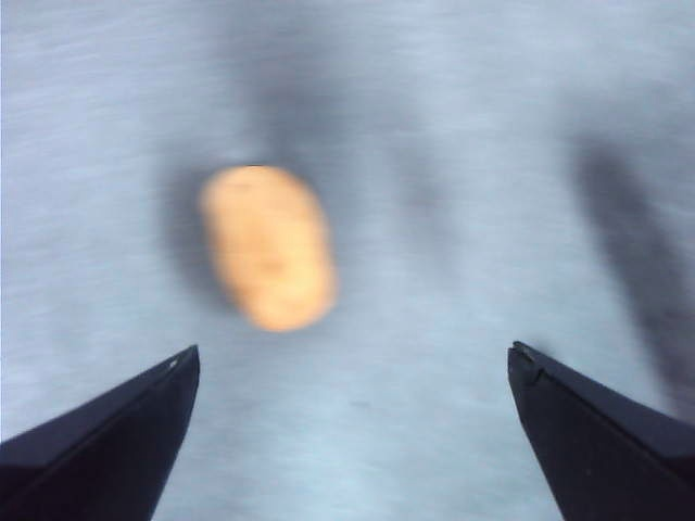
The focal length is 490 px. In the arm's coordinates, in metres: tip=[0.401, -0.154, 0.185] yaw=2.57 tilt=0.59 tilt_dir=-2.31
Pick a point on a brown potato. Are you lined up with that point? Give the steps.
Brown potato: at (264, 216)
Spot straight below the gripper: (325, 368)
Error right in the image ~ -0.035 m
Error up in the image ~ 0.079 m
Image right, in the arm's axes = (cos(yaw), sin(yaw)) = (cos(2.57), sin(2.57)) = (-0.841, 0.541)
Image up, in the arm's axes = (-sin(yaw), cos(yaw)) = (-0.541, -0.841)
Move = error right * image right + error up * image up = -0.035 * (-0.841, 0.541) + 0.079 * (-0.541, -0.841) = (-0.013, -0.085) m
New position = tip + move = (0.401, -0.154) + (-0.013, -0.085) = (0.388, -0.239) m
Distance to move = sqrt((-0.013)**2 + (-0.085)**2) = 0.086 m
Lined up (within 0.02 m)? 0.086 >= 0.02, so no
